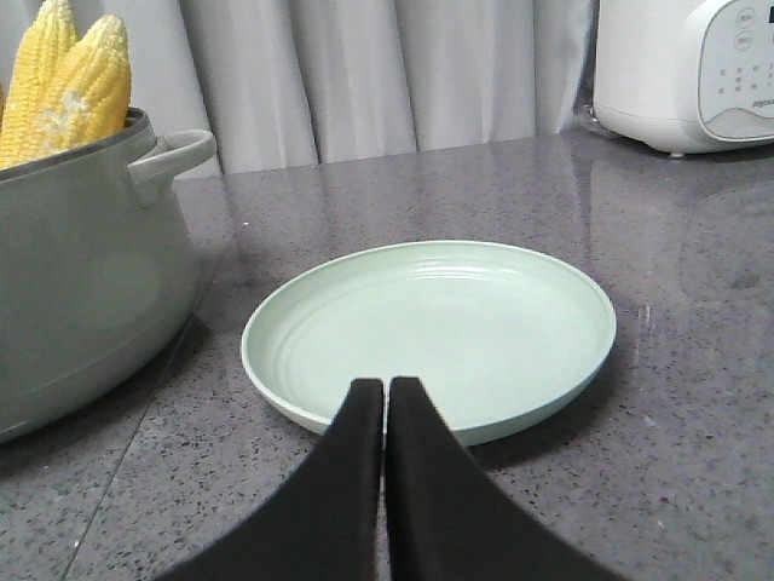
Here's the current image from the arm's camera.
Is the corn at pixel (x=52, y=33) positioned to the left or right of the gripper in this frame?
left
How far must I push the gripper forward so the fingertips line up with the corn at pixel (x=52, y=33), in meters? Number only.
0.327
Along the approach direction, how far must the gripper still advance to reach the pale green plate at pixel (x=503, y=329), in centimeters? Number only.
20.6
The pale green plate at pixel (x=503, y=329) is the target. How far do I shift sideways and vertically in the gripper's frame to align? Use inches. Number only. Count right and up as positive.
(2.7, -3.2)
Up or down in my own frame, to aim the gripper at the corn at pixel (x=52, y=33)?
up
